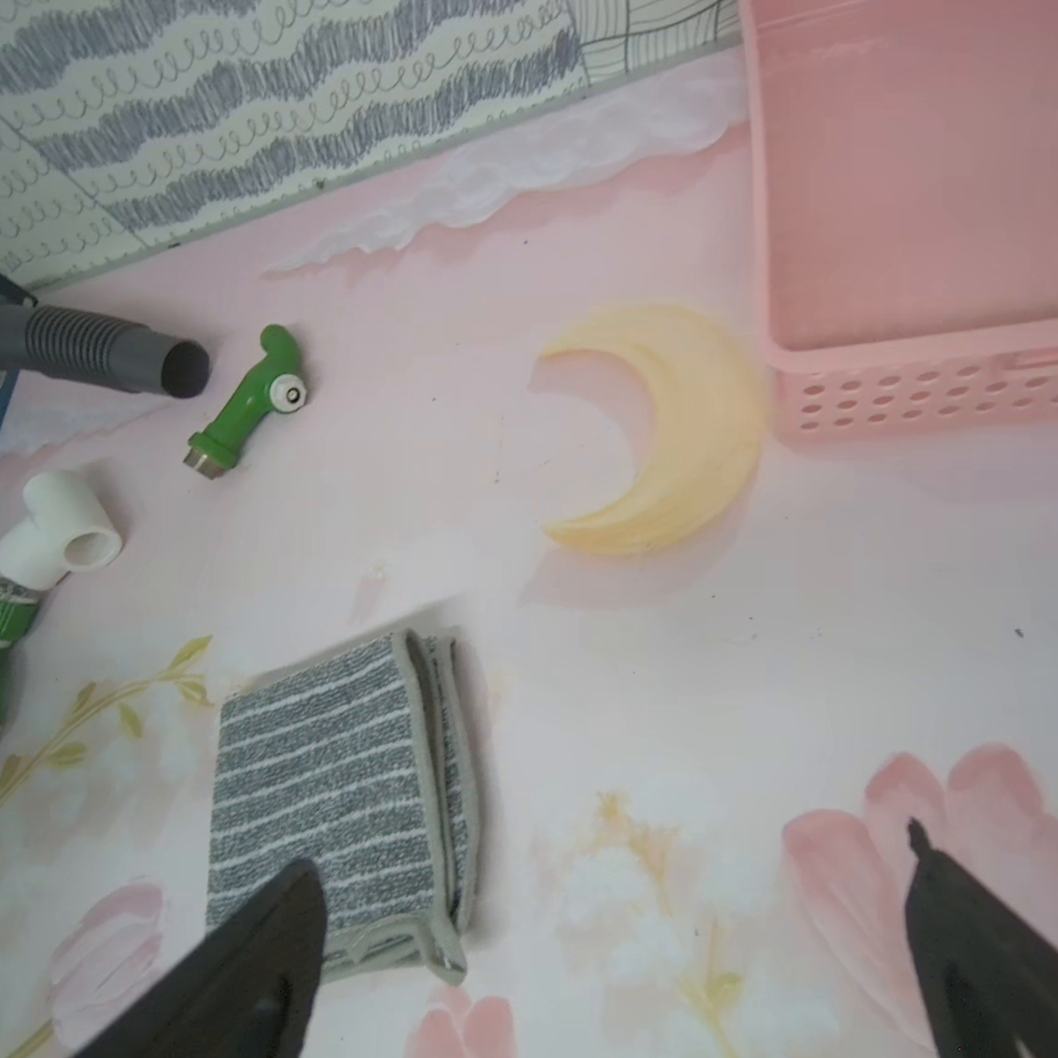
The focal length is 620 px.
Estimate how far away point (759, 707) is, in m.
0.28
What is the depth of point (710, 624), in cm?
30.0
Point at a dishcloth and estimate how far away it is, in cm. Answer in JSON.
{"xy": [346, 782], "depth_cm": 31.2}
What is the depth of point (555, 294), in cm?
40.5
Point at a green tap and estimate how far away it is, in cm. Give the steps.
Pixel: (273, 388)
Endpoints: (209, 477), (297, 345)
Span in pixels = √((297 − 209)² + (477 − 345)²) = 159 px
Actual span ≈ 10.2 cm
Depth = focal length × actual span / span in pixels = 620 × 10.2 / 159 = 39.8 cm
